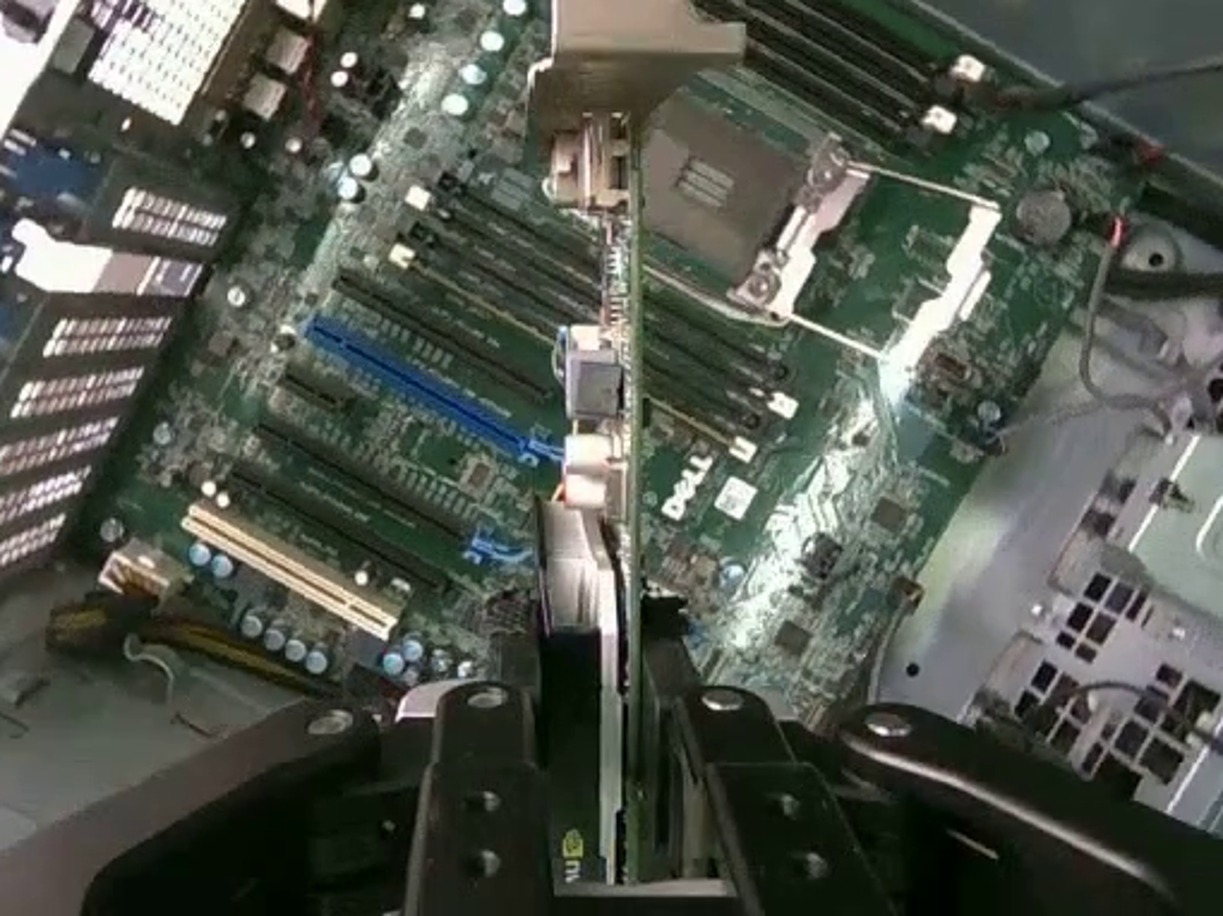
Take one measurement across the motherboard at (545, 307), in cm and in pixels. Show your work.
Physical size ≈ 29.6 cm
Endpoints: (243, 143), (945, 524)
Size in the image = √((945 − 243)² + (524 − 143)²) = 799 px
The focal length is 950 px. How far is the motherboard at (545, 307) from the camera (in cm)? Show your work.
Distance from the camera = focal length × physical size ÷ size in the image = 950 × 29.6 ÷ 799 = 35.2 cm
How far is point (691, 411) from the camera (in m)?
0.348
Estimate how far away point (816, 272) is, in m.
0.347
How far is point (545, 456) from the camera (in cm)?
34.8
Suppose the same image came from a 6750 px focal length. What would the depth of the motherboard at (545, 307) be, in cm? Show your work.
Distance from the camera = focal length × physical size ÷ size in the image = 6750 × 29.6 ÷ 799 = 250.1 cm
